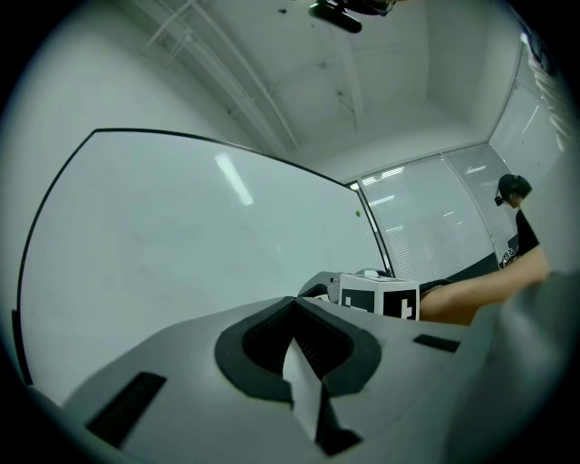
The range from the camera to the point at (373, 280) is 4 in.
In camera coordinates, the point at (375, 193) has a depth of 56 in.
Between the point at (288, 166) and the point at (178, 216), the more distant from the lens is the point at (288, 166).
Seen from the camera, of the point at (242, 229) and the point at (362, 129) the further one is the point at (362, 129).
